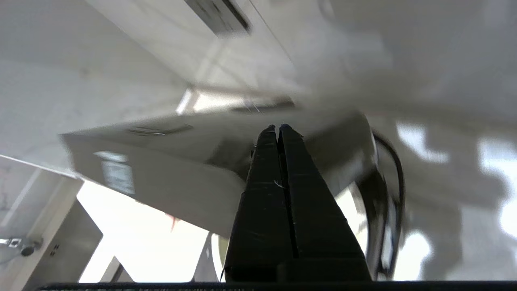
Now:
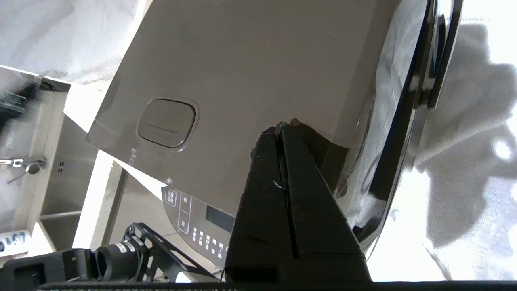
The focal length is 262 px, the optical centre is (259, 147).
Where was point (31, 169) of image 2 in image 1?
[25, 251]
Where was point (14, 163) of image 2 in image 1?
[11, 243]
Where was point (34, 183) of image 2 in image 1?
[22, 266]
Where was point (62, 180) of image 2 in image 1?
[51, 264]
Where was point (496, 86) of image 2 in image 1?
[441, 251]
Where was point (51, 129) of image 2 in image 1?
[58, 211]
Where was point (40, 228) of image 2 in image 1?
out of view
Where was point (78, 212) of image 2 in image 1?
out of view
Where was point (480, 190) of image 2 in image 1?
out of view
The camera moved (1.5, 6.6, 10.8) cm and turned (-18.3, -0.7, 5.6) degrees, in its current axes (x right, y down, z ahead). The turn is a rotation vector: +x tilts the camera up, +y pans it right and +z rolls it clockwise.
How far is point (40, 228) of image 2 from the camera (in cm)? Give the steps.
Same point in image 1: out of view, so can't triangulate
Depth by eye ≈ 106.4 cm
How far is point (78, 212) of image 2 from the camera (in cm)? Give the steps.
Same point in image 1: out of view, so can't triangulate
Depth by eye ≈ 118.9 cm
